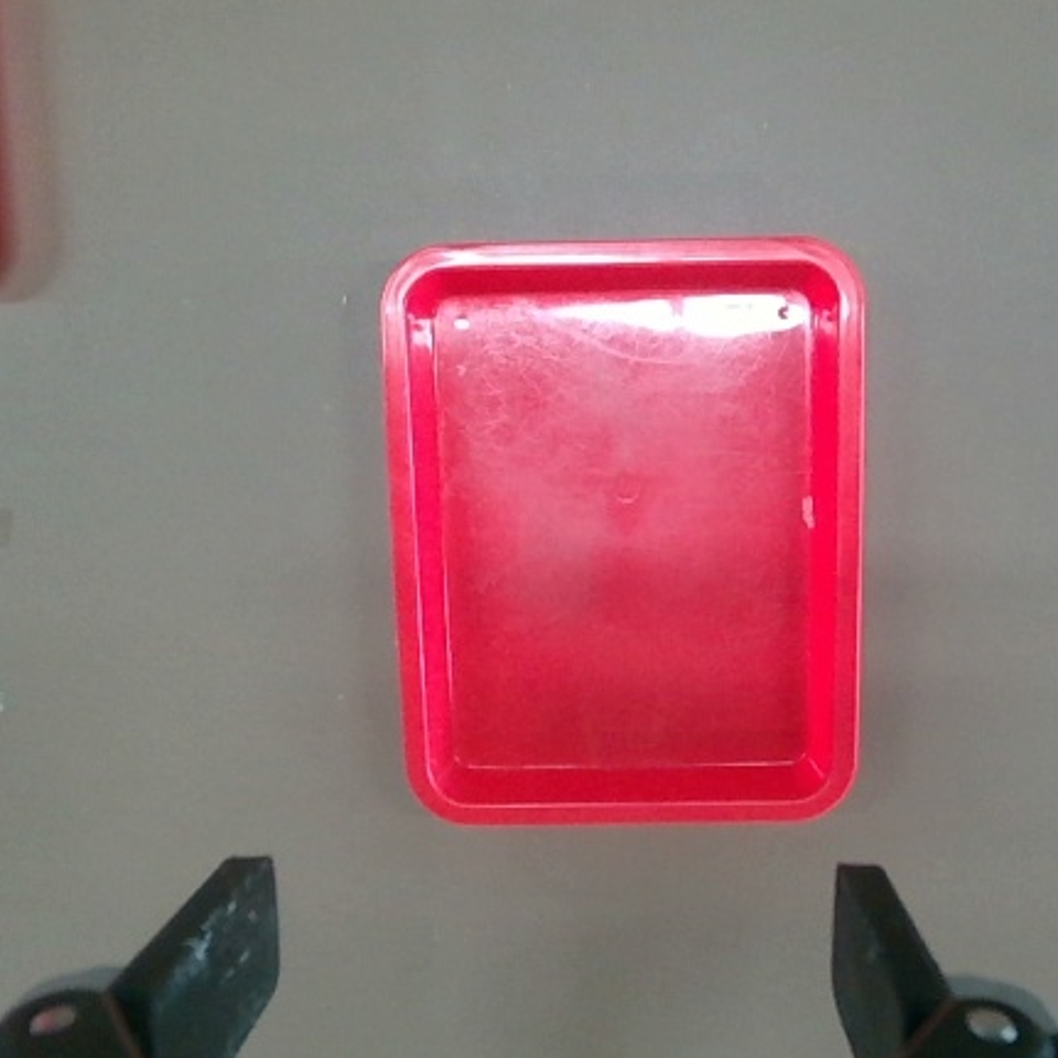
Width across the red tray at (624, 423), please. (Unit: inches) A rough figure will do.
I'd estimate 10 in.
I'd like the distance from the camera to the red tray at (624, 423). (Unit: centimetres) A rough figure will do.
I'd estimate 56 cm.
